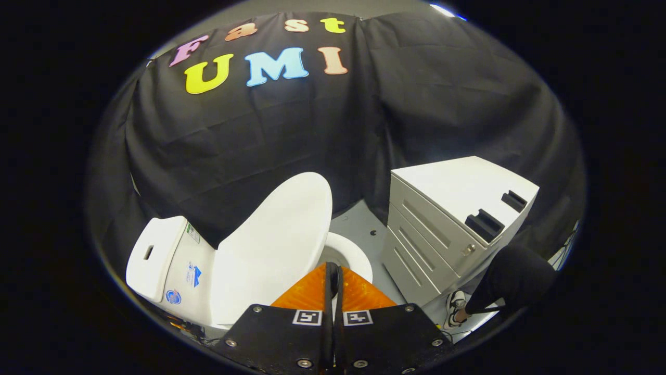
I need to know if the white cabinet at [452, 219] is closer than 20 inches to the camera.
yes
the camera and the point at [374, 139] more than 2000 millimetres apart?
no
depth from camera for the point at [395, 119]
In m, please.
It's about 0.923 metres away.
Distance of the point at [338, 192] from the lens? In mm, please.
That's 1273 millimetres.
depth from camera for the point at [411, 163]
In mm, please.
Around 978 millimetres.
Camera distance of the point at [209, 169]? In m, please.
0.773 metres from the camera.
